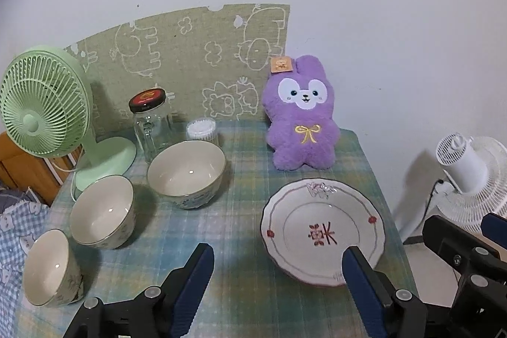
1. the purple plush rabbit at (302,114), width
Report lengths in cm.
Probably around 12.1 centimetres.
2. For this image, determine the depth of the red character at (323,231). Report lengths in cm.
32.4 centimetres.
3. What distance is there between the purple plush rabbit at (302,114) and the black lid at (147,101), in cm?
Looks like 26.6 centimetres.
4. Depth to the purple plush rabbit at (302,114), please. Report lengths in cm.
That's 37.1 centimetres.
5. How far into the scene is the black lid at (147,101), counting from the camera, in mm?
It's 319 millimetres away.
